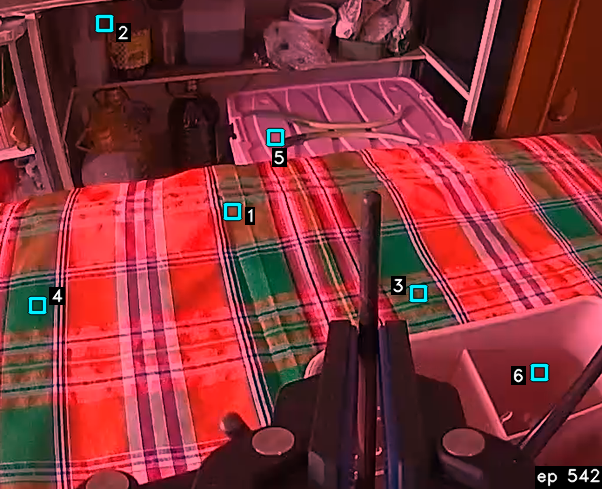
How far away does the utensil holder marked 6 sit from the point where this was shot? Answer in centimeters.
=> 24.4 centimeters
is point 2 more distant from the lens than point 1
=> yes
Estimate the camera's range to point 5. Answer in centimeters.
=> 122.6 centimeters
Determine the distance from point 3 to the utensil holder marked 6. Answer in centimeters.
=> 16.7 centimeters
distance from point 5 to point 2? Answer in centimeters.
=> 51.9 centimeters
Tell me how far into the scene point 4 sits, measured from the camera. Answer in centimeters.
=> 38.1 centimeters
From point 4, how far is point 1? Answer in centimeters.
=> 18.6 centimeters
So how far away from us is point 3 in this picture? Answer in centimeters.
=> 40.6 centimeters
